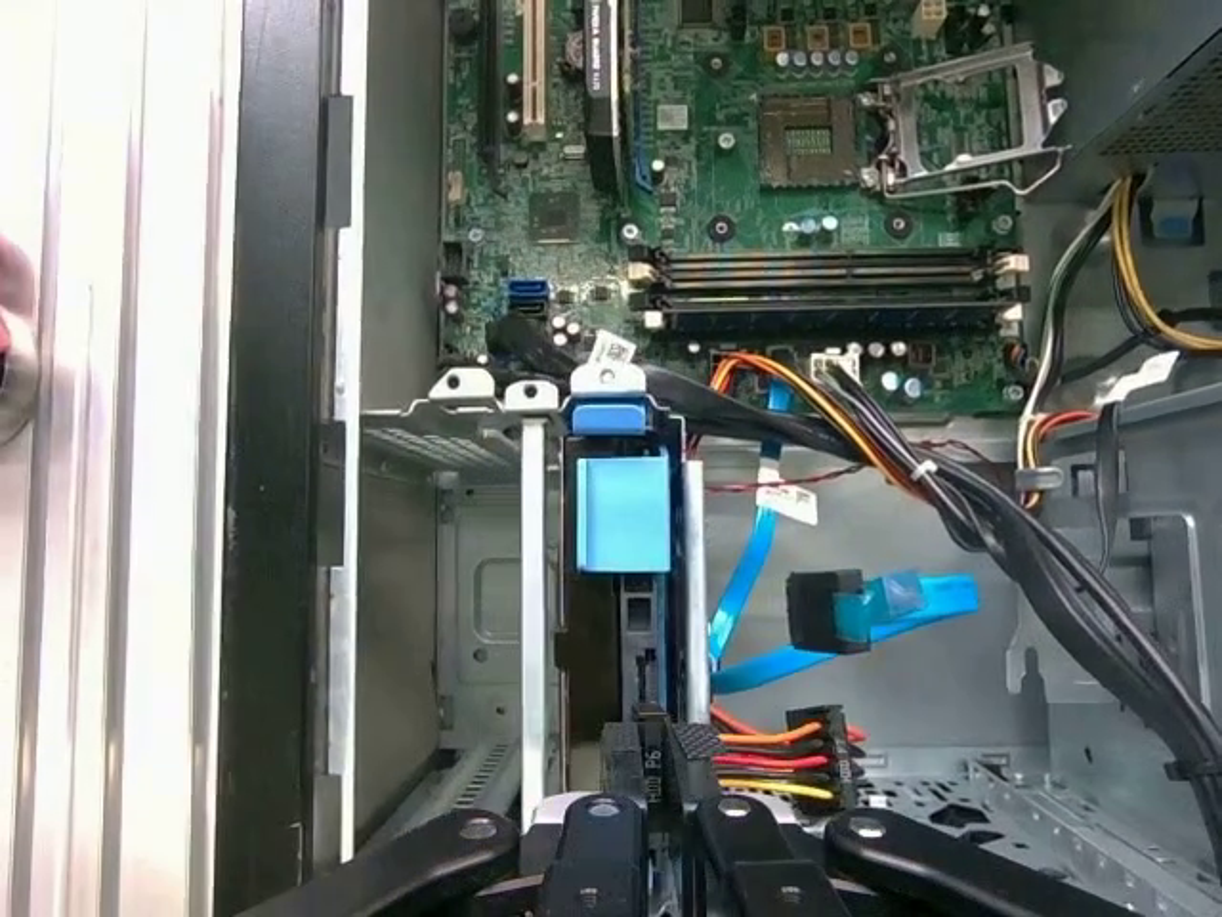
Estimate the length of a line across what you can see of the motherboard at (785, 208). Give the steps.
Real span ≈ 24.1 cm
Endpoints: (445, 208), (1014, 208)
Apparent span = 1014 − 445 = 569 px
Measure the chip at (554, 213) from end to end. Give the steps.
Real span ≈ 2.3 cm
Endpoints: (554, 191), (554, 243)
Apparent span = 243 − 191 = 52 px
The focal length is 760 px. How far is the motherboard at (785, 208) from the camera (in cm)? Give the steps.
Distance from the camera = focal length × real span ÷ apparent span = 760 × 24.1 ÷ 569 = 32.2 cm
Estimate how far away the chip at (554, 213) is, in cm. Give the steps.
Distance from the camera = focal length × real span ÷ apparent span = 760 × 2.3 ÷ 52 = 33.6 cm
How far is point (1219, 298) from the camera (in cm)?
32.0
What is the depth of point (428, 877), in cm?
9.5
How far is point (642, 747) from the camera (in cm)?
15.8
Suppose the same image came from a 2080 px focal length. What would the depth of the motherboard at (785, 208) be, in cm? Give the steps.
Distance from the camera = focal length × real span ÷ apparent span = 2080 × 24.1 ÷ 569 = 88.1 cm
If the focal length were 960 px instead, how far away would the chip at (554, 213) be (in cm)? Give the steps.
Distance from the camera = focal length × real span ÷ apparent span = 960 × 2.3 ÷ 52 = 42.5 cm
